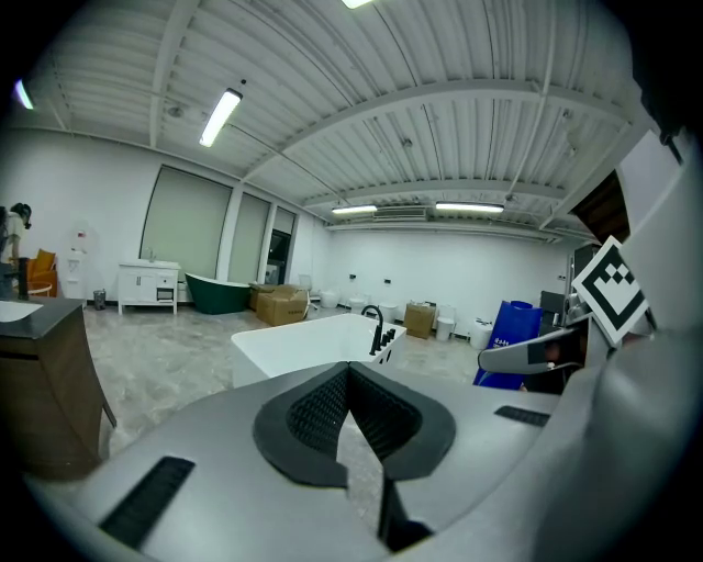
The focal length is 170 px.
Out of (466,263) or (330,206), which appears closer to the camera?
(466,263)

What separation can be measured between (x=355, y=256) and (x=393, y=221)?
1.64 metres

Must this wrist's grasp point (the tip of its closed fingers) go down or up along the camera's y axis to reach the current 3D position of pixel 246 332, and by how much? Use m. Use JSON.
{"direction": "down", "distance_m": 0.258}

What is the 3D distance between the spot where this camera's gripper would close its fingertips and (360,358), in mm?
1810

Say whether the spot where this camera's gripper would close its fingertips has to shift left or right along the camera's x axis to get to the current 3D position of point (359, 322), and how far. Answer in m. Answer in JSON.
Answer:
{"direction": "right", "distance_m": 0.157}

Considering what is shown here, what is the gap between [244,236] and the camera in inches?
136.33

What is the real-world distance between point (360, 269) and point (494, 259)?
357.0 cm

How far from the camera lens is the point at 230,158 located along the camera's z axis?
2319 mm

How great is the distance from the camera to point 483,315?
124.25 inches

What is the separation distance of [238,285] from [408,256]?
4.07 m

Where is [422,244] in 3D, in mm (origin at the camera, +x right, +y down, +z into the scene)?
(1995, -1045, 4049)

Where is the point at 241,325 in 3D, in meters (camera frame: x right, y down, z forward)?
(-1.702, 0.674, 2.401)

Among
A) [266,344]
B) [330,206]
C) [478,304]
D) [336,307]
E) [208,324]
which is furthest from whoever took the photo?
[336,307]

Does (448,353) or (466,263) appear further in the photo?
(466,263)

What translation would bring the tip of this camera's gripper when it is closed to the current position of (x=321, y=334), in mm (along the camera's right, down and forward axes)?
(-250, 440, 1471)

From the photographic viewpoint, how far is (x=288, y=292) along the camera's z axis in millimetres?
3083

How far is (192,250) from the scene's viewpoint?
102.22 inches

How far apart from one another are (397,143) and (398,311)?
12.171 feet

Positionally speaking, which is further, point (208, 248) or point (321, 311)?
point (321, 311)

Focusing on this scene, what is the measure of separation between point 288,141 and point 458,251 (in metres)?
4.15

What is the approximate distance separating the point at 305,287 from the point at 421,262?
3160 millimetres

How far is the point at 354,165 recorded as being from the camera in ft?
8.12

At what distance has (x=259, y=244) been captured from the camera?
3.82 metres

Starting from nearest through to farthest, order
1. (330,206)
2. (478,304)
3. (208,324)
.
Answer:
(208,324) → (478,304) → (330,206)

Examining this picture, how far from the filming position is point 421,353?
7.834 ft

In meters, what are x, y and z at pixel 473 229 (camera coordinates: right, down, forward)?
(2.841, -1.206, 3.058)

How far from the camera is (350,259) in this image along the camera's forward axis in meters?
5.22
